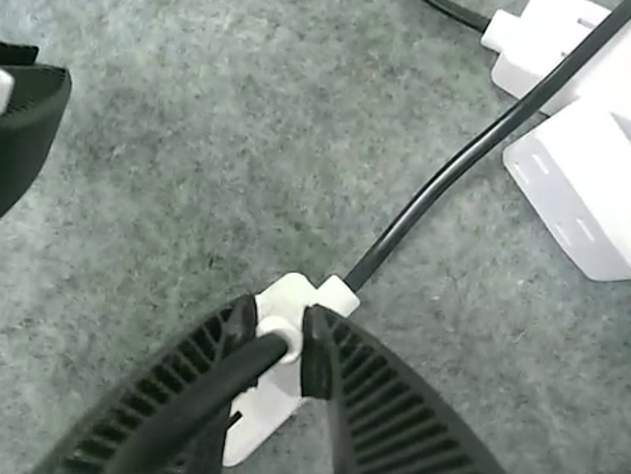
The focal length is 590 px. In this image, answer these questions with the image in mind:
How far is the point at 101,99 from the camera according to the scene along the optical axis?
19.0 cm

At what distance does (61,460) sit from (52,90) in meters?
0.084

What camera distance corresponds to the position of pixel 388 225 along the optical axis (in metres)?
0.185

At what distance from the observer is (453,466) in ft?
0.282

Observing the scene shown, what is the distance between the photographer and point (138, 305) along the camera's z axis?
18.2 cm

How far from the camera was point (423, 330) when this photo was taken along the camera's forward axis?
18.1cm

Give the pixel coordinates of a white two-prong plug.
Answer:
(298, 295)

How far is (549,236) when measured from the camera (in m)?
0.185

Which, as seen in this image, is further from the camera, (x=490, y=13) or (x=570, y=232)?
(x=490, y=13)

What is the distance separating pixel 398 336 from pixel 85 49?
0.135 m

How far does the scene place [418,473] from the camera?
0.279 ft

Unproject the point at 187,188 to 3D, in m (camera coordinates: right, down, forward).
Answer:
(-0.040, -0.015, 0.187)

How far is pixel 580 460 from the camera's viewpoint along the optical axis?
17.7 cm

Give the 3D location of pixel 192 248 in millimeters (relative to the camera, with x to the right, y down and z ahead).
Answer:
(-38, 3, 184)

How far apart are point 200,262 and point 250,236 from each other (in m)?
0.017
